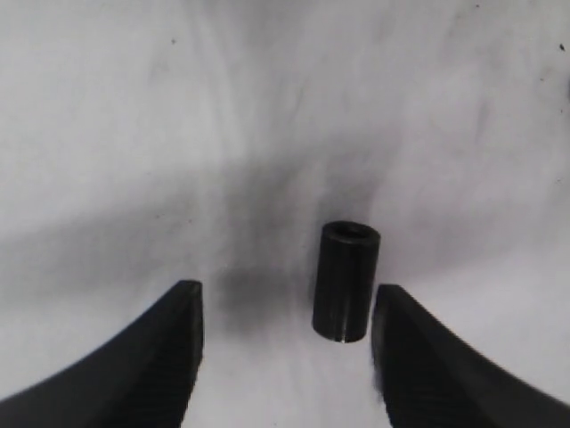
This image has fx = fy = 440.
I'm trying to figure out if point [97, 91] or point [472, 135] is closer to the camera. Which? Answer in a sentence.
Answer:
For point [97, 91] versus point [472, 135], closer to the camera is point [97, 91].
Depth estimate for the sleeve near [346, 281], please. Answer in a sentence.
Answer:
Measured from the camera, the sleeve near [346, 281] is 128 mm away.
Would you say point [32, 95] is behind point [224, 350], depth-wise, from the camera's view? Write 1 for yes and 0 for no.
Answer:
0
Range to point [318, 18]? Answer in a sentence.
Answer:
From where the picture was taken, point [318, 18] is about 116 mm away.
